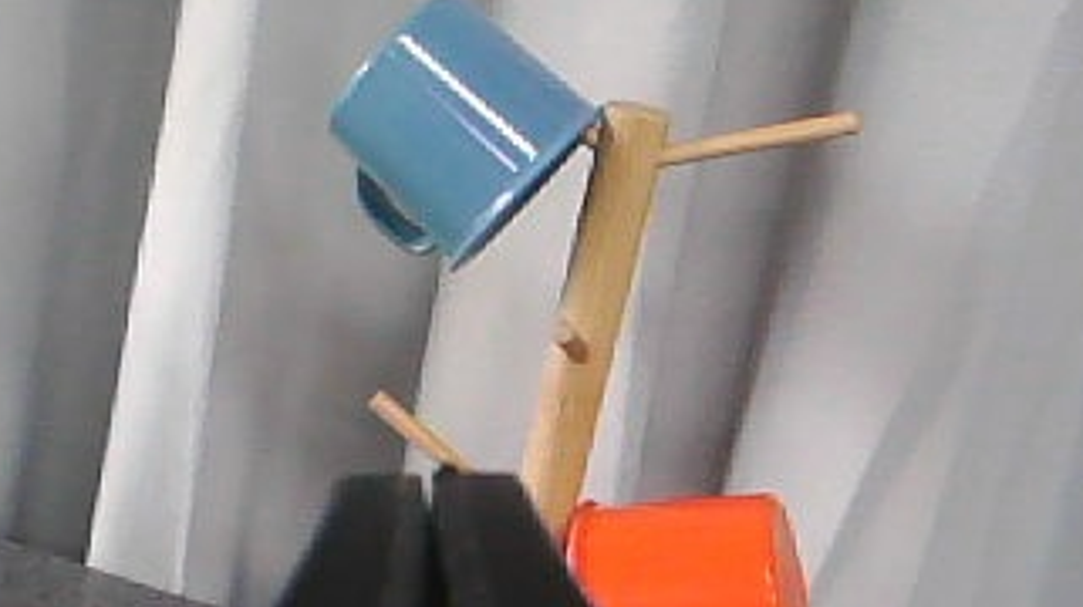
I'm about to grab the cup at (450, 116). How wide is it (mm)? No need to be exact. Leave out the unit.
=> 71
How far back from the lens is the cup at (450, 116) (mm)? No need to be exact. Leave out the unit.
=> 531
